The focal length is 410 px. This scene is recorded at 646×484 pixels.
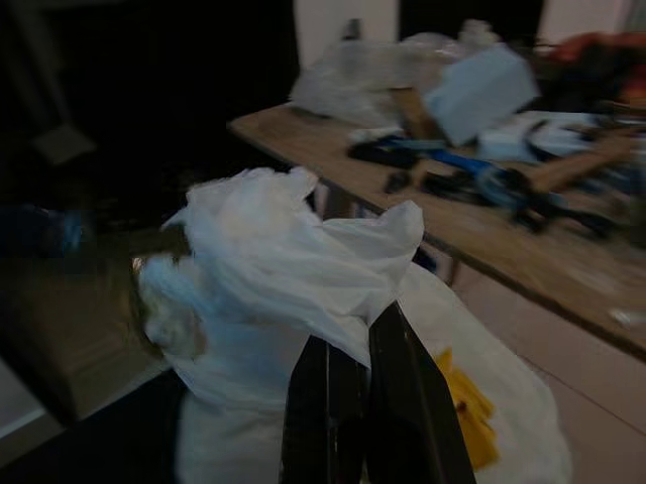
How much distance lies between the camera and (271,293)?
0.269ft

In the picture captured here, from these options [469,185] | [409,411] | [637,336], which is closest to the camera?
[409,411]

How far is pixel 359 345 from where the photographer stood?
2.93 inches

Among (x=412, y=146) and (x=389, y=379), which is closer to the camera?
(x=389, y=379)

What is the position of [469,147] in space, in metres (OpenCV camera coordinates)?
(0.184, -0.108, 0.508)

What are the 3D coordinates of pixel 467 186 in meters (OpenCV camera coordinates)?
(0.148, -0.049, 0.413)

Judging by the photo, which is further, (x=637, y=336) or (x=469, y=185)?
(x=469, y=185)

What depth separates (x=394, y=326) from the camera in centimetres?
7.7

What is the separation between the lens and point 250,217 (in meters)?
0.105

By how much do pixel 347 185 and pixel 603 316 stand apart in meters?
0.269

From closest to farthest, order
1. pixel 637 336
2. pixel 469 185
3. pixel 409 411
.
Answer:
pixel 409 411, pixel 637 336, pixel 469 185

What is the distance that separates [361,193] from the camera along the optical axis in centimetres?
44.0

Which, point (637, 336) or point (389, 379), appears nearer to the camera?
point (389, 379)

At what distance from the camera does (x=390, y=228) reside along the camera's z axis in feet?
0.304

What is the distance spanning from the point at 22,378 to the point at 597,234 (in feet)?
3.460

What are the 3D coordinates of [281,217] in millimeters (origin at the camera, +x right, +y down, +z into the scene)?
(-10, -5, 106)

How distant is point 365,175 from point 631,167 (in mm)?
261

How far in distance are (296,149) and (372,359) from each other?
50.1 centimetres

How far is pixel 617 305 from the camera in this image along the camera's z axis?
0.271 metres

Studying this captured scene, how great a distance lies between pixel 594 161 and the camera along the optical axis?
1.342ft

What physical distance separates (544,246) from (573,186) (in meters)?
0.105

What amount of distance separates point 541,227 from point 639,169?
0.130 metres

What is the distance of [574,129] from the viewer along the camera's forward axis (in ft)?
1.557
